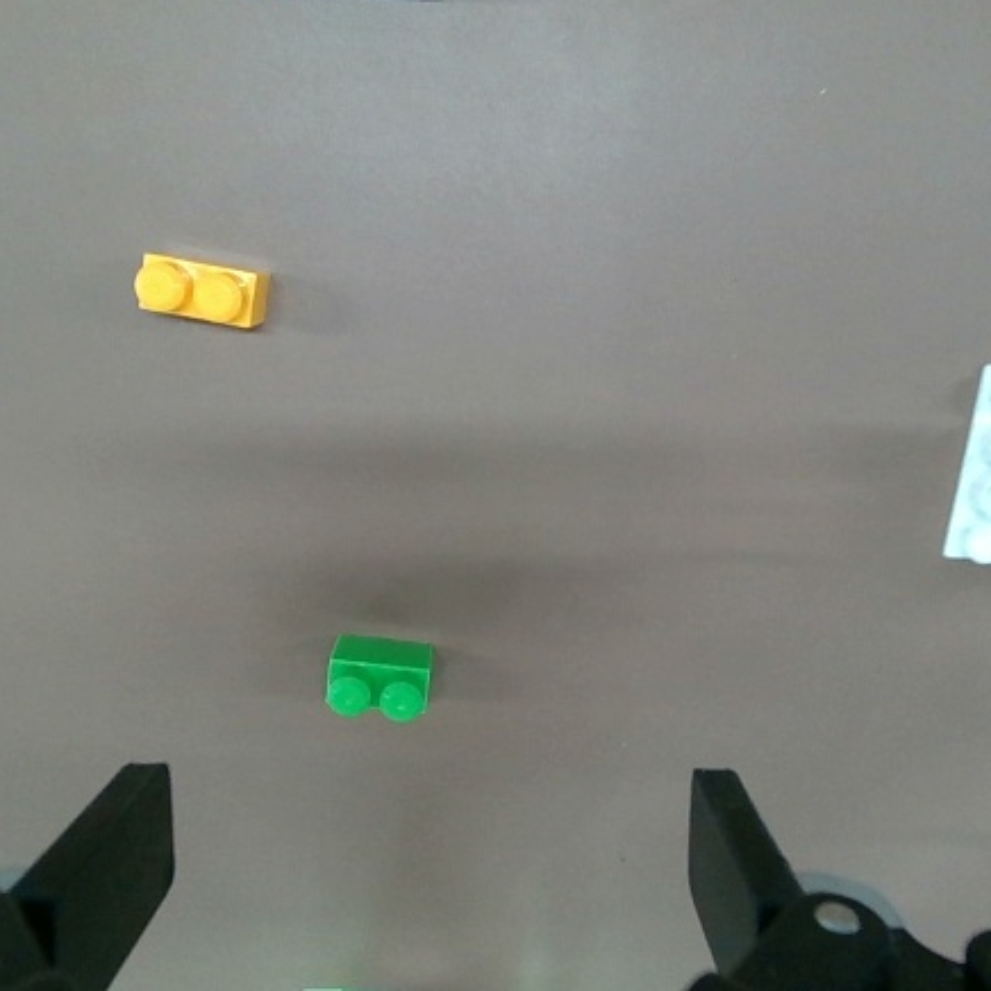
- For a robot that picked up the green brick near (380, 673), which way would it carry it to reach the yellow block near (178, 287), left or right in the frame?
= left
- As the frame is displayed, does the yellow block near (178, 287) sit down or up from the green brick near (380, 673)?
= up
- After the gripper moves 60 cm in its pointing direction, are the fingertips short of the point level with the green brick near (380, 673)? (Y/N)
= N
